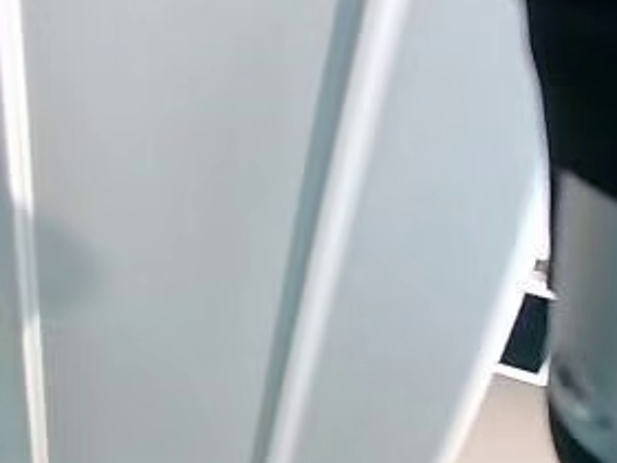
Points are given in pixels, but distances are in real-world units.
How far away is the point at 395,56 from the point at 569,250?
0.419 feet

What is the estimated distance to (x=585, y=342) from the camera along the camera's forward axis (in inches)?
3.14

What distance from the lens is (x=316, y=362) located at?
0.261 meters

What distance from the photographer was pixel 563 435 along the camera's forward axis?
93 mm

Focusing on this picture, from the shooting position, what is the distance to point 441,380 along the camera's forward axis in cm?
24.7

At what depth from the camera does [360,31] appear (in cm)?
19.1

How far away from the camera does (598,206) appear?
0.068 metres

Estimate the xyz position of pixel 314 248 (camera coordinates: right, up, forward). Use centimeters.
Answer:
(0.2, -0.5, 23.4)

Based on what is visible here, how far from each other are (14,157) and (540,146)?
188 mm

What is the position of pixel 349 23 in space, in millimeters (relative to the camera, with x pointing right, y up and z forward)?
(12, 60, 191)

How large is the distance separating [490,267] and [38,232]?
0.579ft

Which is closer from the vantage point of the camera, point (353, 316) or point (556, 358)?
point (556, 358)

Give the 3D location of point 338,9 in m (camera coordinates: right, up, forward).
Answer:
(0.008, 0.063, 0.190)

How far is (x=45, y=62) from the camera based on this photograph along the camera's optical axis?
0.775ft

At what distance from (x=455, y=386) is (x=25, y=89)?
0.609 feet

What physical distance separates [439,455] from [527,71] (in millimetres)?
152

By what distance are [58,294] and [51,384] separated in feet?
0.179

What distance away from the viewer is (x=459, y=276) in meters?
0.223

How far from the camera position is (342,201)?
22.1 centimetres
